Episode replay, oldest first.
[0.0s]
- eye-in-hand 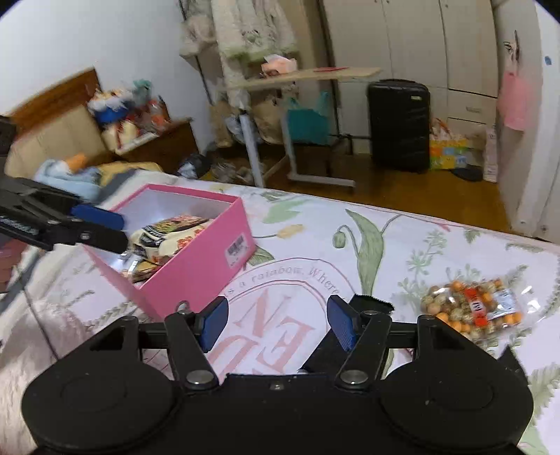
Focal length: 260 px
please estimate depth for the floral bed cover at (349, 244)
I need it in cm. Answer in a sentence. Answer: The floral bed cover at (349, 244) has a depth from the camera of 41.0 cm.
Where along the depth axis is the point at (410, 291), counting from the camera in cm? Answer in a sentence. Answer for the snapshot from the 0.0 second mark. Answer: The point at (410, 291) is at a depth of 31.5 cm.
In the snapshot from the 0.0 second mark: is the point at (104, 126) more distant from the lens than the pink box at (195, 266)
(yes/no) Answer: yes
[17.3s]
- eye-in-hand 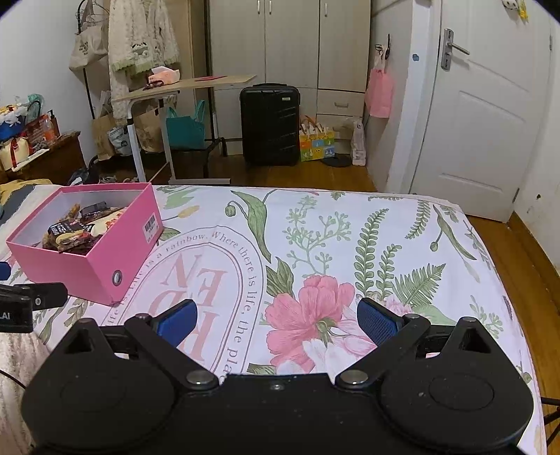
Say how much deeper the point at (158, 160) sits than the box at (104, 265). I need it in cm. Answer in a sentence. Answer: The extra depth of the point at (158, 160) over the box at (104, 265) is 124.8 cm.
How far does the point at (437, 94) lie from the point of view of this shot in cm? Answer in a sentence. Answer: Seen from the camera, the point at (437, 94) lies at a depth of 92.6 cm.
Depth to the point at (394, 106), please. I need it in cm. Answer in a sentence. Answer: The range from the camera to the point at (394, 106) is 111.2 cm.
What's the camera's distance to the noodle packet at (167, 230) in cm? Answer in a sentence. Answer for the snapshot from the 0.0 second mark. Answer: From the lens, the noodle packet at (167, 230) is about 39.1 cm away.
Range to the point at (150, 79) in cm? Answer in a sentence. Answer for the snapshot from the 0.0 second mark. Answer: The distance between the camera and the point at (150, 79) comes out to 129.8 cm.
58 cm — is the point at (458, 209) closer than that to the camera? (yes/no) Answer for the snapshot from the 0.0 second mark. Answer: no
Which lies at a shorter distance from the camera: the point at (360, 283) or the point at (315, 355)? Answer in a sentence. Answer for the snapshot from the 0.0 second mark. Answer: Between the point at (360, 283) and the point at (315, 355), the one more in the foreground is the point at (315, 355).
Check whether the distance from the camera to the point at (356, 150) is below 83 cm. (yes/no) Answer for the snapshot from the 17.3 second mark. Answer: no
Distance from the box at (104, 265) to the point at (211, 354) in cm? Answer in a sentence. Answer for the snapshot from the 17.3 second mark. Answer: Between the point at (211, 354) and the box at (104, 265), the distance is 19.5 cm.
